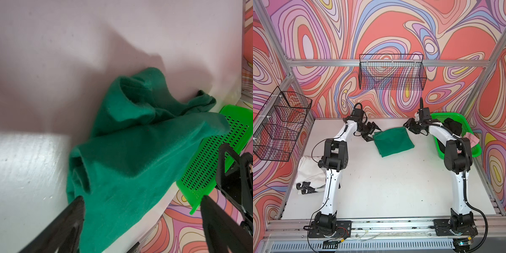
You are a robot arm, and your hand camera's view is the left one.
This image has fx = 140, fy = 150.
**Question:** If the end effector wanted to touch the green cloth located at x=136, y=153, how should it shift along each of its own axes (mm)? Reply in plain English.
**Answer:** 3 mm to the left, 22 mm up and 24 mm forward from the fingertips.

